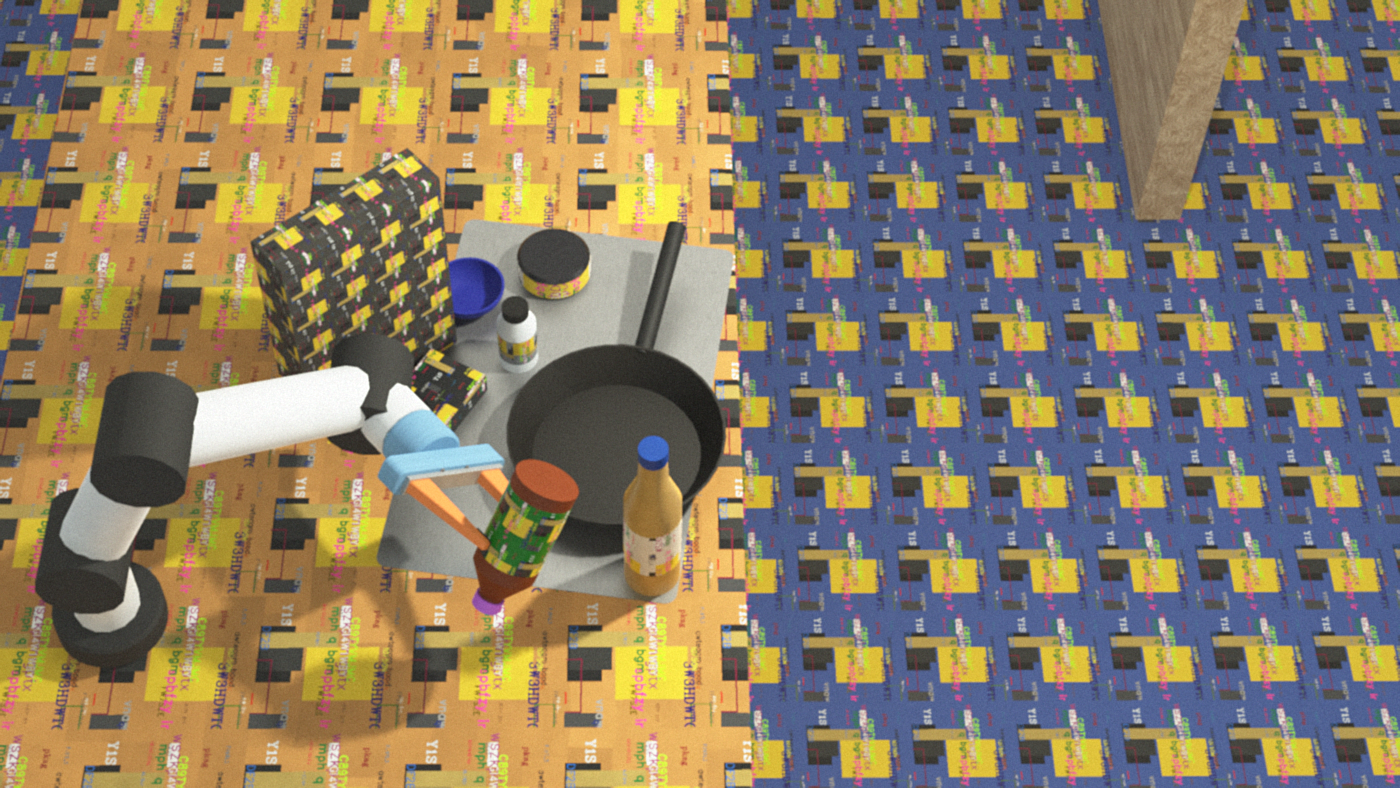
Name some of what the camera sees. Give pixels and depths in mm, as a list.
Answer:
- can (553,263): 2578 mm
- bottle (652,523): 2246 mm

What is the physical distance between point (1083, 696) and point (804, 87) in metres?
1.313

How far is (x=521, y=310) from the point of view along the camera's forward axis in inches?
96.90

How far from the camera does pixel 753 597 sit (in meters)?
3.448

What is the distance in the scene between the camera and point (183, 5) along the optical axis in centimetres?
286.3

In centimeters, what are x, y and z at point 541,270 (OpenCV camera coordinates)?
(-18.3, -14.3, 257.1)

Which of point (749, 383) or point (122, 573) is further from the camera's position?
point (749, 383)

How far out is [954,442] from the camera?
3.630m

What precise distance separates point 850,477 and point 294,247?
1.501 metres

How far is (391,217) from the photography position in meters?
2.311

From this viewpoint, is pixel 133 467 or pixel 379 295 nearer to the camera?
pixel 133 467

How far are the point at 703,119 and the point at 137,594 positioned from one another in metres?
0.929

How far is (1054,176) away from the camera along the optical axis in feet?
13.047

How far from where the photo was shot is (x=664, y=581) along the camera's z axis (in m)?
2.340

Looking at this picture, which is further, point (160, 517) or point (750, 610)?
point (750, 610)

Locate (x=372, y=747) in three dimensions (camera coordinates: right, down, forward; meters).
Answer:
(-0.330, 0.356, 2.247)

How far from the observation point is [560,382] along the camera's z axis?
2492mm

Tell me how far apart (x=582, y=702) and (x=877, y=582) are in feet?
4.106
